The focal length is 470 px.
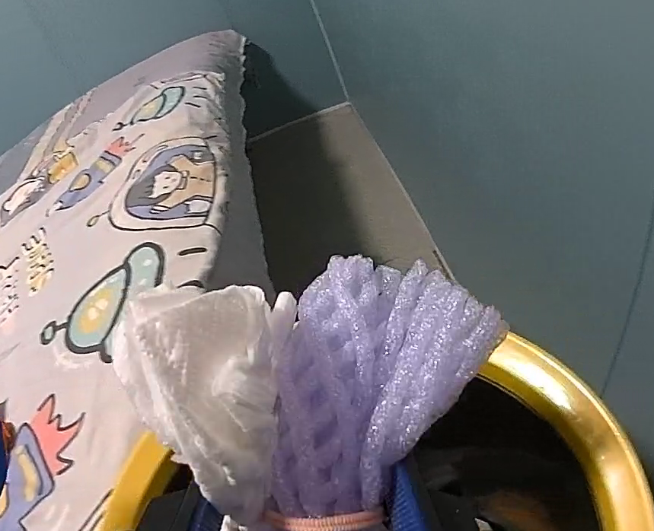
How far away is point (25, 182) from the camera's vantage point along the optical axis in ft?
3.066

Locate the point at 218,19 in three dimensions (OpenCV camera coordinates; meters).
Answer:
(-0.351, -0.853, 1.411)

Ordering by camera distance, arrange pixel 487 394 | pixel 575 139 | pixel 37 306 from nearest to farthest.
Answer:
pixel 487 394, pixel 575 139, pixel 37 306

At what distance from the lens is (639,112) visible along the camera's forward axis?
0.688 feet

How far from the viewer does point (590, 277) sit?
346mm

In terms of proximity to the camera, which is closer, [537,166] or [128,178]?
[537,166]

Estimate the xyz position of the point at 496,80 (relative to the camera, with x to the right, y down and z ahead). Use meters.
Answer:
(0.157, -0.177, 0.394)

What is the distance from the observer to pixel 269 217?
133.5cm

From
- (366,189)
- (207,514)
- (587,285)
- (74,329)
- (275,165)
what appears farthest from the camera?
(275,165)

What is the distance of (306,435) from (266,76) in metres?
1.669

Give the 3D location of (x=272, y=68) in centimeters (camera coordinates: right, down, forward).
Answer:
(-18.7, -71.3, 156.5)

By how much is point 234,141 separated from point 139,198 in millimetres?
294

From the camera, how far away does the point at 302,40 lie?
4.984ft

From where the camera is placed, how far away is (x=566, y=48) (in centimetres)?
25.7

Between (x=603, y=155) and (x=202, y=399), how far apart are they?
11.68 inches

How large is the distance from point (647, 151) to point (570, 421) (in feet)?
0.522

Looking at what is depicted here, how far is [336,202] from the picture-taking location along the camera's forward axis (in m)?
1.283

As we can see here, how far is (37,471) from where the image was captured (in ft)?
1.103

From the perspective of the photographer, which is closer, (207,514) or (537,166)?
(207,514)

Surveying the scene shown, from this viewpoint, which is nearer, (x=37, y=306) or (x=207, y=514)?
(x=207, y=514)

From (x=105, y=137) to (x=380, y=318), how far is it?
0.943m

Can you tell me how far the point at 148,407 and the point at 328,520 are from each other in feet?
0.144

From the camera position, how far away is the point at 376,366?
99mm
